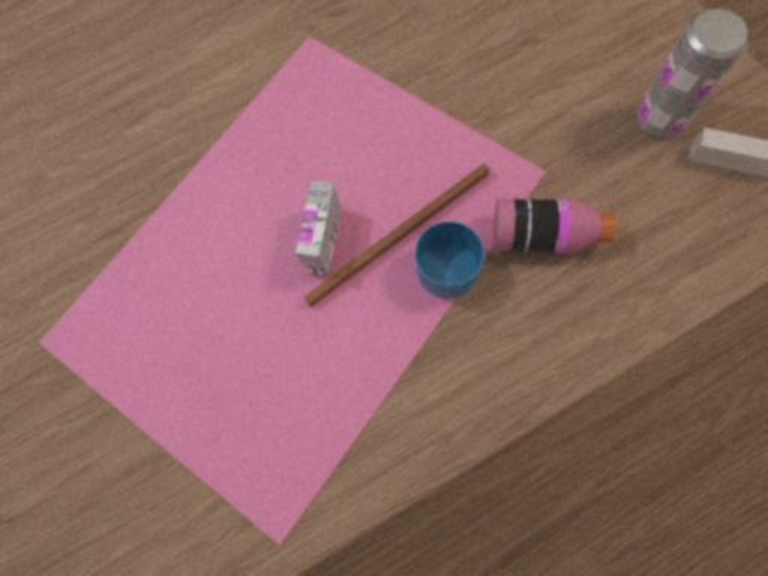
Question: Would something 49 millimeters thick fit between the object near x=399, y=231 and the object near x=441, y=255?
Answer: No

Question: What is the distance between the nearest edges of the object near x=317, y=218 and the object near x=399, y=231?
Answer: About 7 millimeters

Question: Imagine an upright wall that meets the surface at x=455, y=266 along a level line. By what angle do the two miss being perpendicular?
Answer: About 0 degrees

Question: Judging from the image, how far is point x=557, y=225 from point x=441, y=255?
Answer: About 117 millimeters

